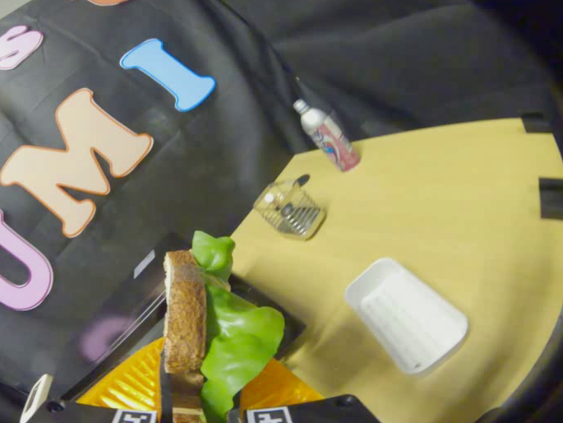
Input: Does the sandwich near (195, 327) or the white tray near (406, 314) sit farther from the camera?
Output: the white tray
Input: i need the depth for the point at (165, 93)
Output: about 26.1 inches
Input: Find the distance between the point at (198, 207) and the sandwich near (195, 327).
Output: about 26.5 inches
Input: Of the point at (95, 216) and the point at (309, 397), which is a longer way from the camera?
Output: the point at (95, 216)
